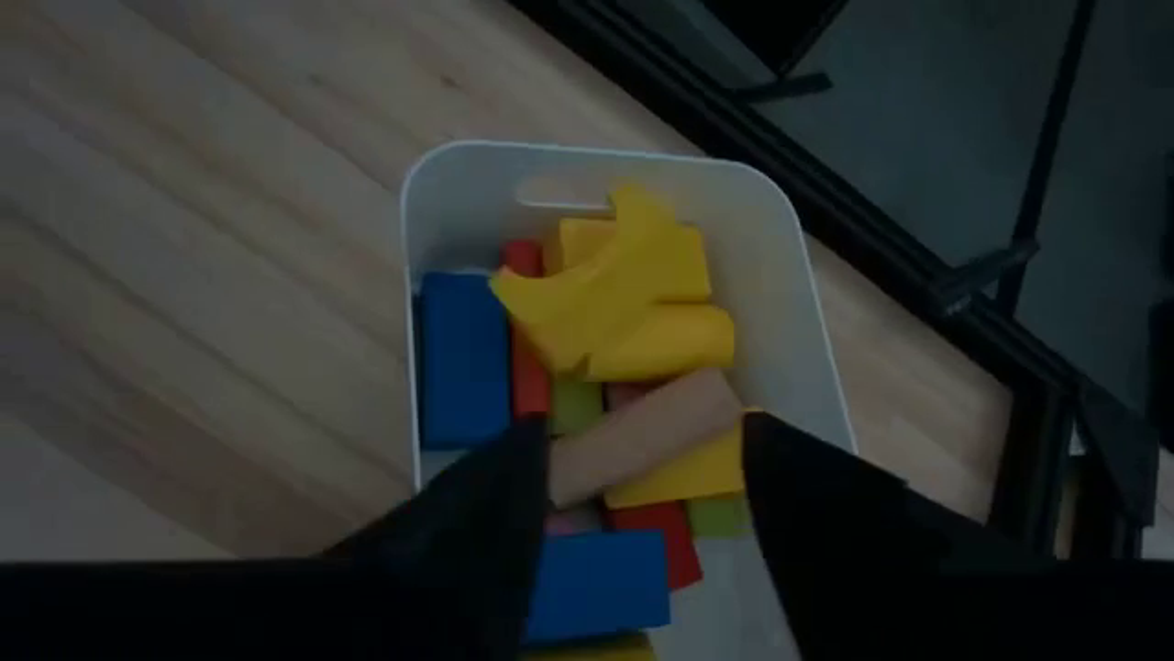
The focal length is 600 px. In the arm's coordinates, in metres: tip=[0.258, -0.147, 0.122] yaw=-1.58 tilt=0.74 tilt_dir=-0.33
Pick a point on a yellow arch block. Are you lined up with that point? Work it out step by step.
Yellow arch block: at (615, 285)
Going straight down, the gripper lands at: (518, 492)
Offset right in the image ≈ 0.025 m
Offset up in the image ≈ 0.072 m
Image right, in the arm's axes = (cos(yaw), sin(yaw)) = (cos(-1.58), sin(-1.58)) = (-0.009, -1.000)
Image up, in the arm's axes = (-sin(yaw), cos(yaw)) = (1.000, -0.009)
Move = offset right · image right + offset up · image up = 0.025 · (-0.009, -1.000) + 0.072 · (1.000, -0.009) = (0.072, -0.026) m
Goal = tip + move = (0.258, -0.147) + (0.072, -0.026) = (0.330, -0.173) m
Distance to move = √(0.072² + (-0.026)²) = 0.077 m
Lined up (within 0.02 m)? 0.077 ≥ 0.02, so no
